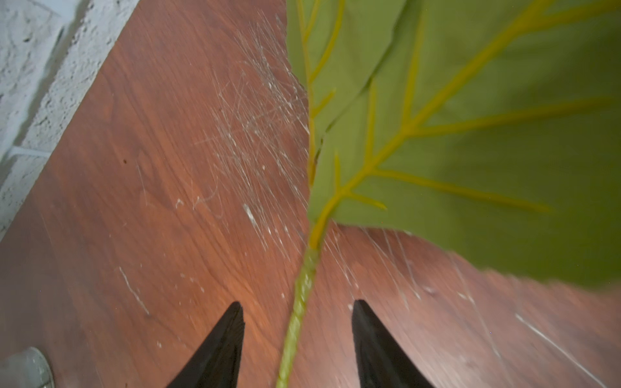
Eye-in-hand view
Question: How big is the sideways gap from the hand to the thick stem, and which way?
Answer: 0.002 m right

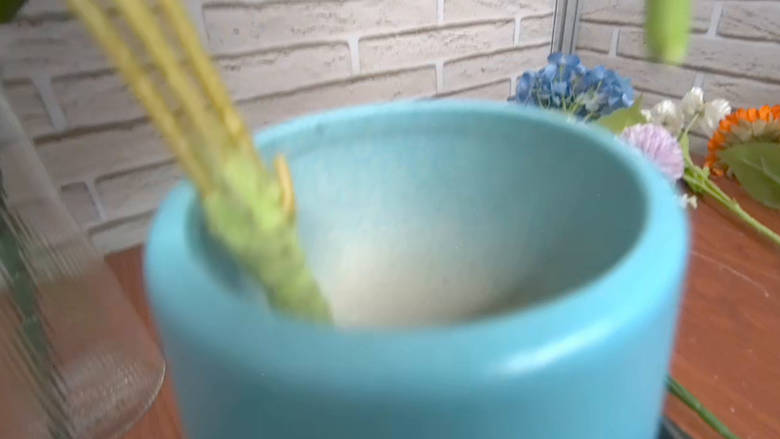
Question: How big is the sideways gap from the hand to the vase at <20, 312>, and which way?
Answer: 0.220 m left

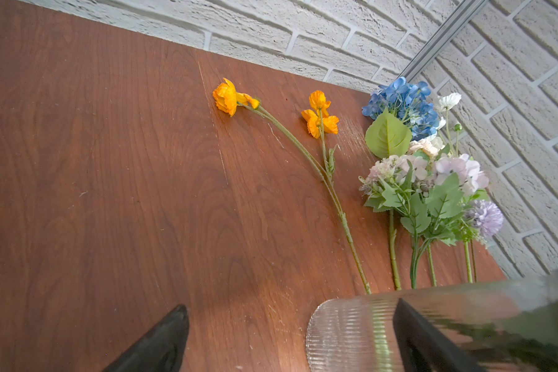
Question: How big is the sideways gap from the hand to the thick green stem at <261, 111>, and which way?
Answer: 0.056 m left

